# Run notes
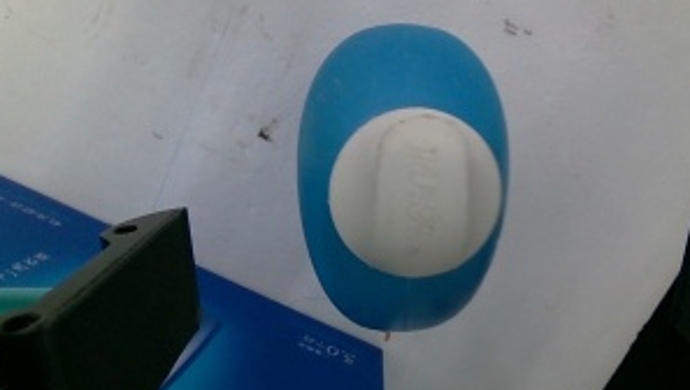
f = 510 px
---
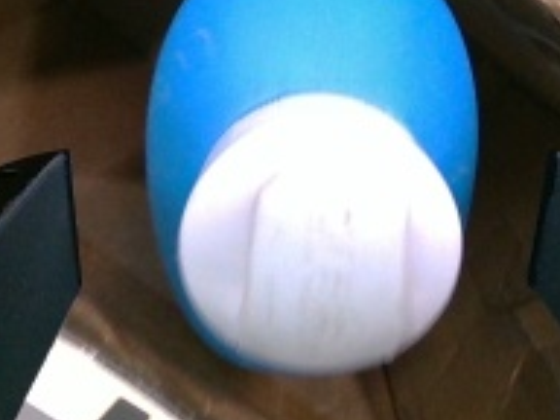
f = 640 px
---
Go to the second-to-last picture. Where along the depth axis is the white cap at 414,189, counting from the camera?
0.088 meters
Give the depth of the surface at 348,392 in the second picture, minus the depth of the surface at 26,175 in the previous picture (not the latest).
-0.125 meters
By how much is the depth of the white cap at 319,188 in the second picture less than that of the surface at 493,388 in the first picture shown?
0.241 meters
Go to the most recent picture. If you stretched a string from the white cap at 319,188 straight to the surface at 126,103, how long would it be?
0.155 meters
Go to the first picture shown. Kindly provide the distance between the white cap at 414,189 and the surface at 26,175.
0.277 meters
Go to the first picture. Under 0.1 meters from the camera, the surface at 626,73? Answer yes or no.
no
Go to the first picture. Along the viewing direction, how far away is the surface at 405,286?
0.104 meters
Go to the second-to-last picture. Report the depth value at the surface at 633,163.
0.275 meters
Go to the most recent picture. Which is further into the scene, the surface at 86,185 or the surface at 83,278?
the surface at 86,185
